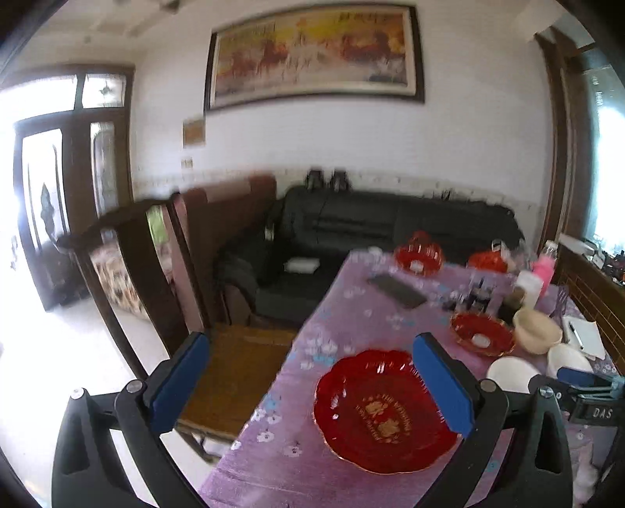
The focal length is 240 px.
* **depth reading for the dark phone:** 58.5 cm
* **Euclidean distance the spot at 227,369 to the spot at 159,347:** 99.1 cm
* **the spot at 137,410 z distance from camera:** 4.9 cm
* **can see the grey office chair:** No
